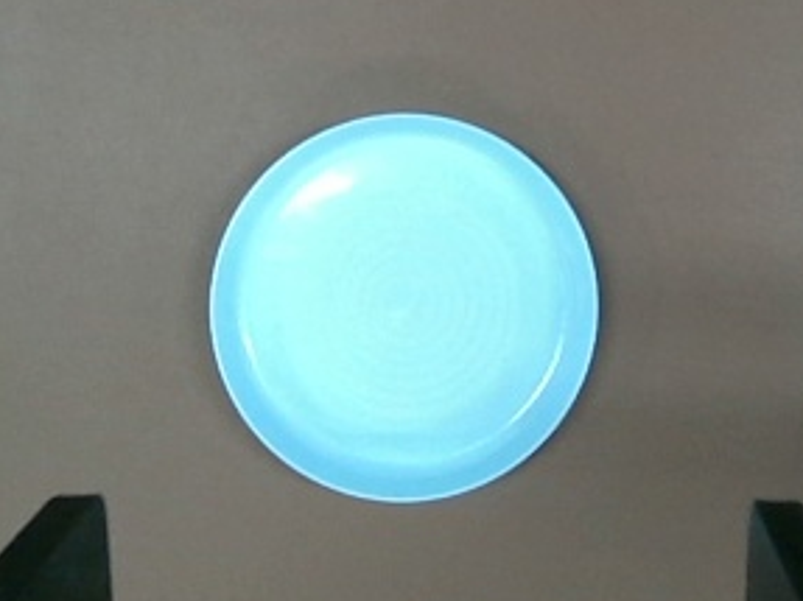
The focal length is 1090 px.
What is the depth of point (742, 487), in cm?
54.0
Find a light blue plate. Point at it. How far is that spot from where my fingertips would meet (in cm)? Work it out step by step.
Where the fingertips would meet: pixel (427, 561), depth ≈ 16.4 cm
Light blue plate: pixel (404, 272), depth ≈ 53.4 cm
Forward = object depth − fingertip depth = 53.4 − 16.4 = 37.0 cm
Right of the fingertips ≈ -3.5 cm
Down from the fingertips ≈ -0.3 cm
Distance = √(forward² + right² + down²) = √(37.0² + (-3.5)² + (-0.3)²) = 37.2 cm
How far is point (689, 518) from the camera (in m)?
0.54
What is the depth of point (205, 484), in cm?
53.1
